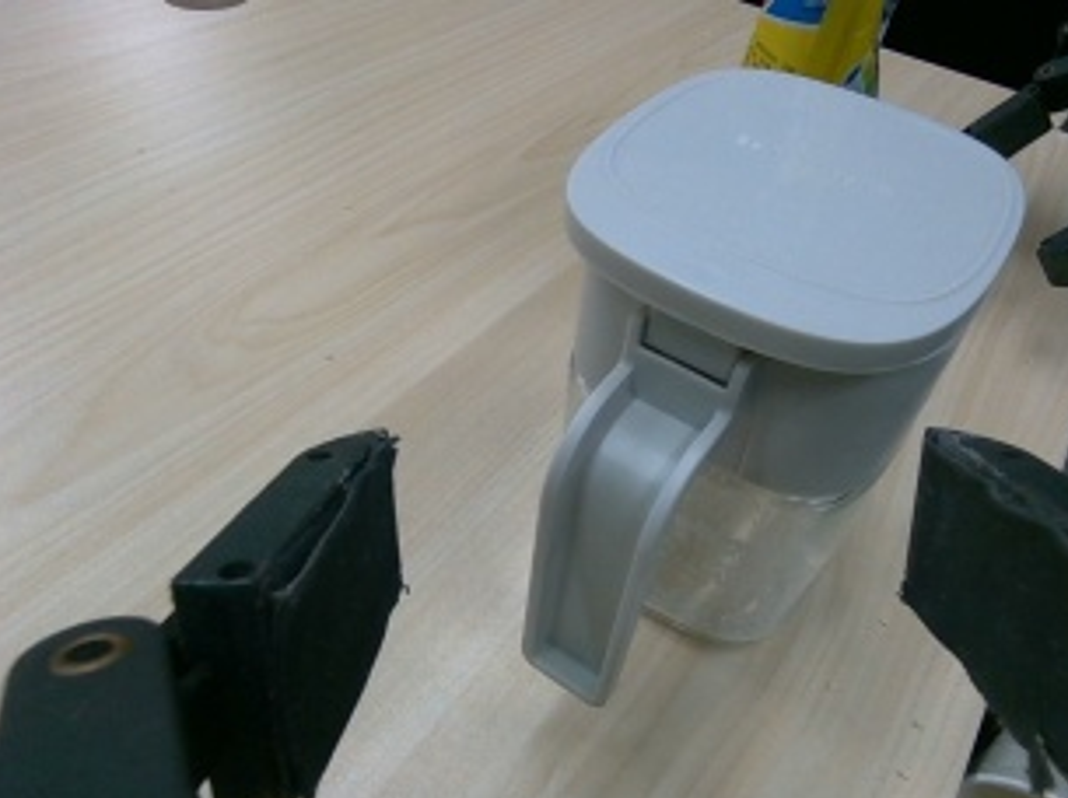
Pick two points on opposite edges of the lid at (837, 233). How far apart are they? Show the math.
Real span ≈ 7.3 cm
Opposite edges: (597, 143), (984, 288)
Apparent span = √((984 - 597)² + (288 - 143)²) = 413 px
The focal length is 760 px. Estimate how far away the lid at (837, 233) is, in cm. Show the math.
Depth = focal length × real span / apparent span = 760 × 7.3 / 413 = 13.4 cm
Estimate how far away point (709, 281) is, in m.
0.121
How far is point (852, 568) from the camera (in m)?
0.221
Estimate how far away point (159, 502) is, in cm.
21.0
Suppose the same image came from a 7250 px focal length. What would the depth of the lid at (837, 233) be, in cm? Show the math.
Depth = focal length × real span / apparent span = 7250 × 7.3 / 413 = 128.1 cm
